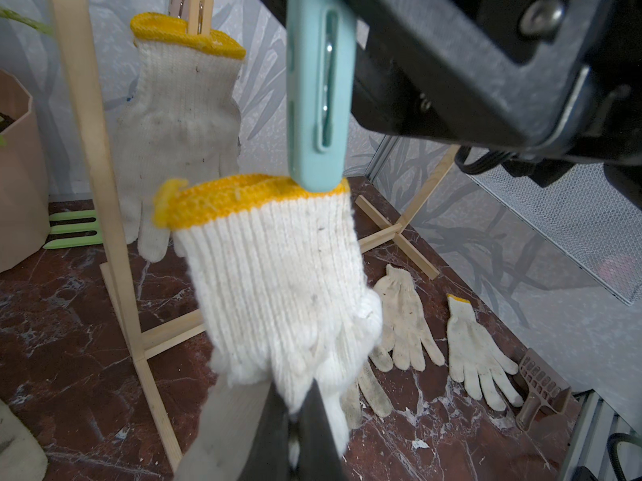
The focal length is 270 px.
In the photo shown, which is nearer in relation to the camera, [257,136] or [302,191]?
[302,191]

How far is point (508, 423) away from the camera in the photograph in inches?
19.28

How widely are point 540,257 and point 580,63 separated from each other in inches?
29.58

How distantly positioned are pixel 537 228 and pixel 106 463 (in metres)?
0.742

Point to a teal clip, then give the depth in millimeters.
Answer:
[318,95], 64 millimeters

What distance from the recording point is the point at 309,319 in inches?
3.47

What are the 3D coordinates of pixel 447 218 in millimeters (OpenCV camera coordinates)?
(355, -58, 808)

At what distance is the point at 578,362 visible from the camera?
65.4 centimetres

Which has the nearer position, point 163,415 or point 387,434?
point 163,415

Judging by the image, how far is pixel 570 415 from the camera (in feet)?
1.857

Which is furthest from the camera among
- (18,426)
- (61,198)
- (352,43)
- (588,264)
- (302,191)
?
(588,264)

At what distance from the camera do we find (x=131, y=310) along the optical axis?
0.777 ft

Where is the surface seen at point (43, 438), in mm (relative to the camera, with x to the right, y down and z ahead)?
(-274, 184, 241)

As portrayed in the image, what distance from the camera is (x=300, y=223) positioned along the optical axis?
0.276 ft

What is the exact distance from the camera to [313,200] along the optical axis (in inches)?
3.30

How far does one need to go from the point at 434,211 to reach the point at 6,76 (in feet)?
2.938

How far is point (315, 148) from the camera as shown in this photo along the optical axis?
0.070 meters

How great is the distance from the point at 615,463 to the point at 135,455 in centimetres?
70.8
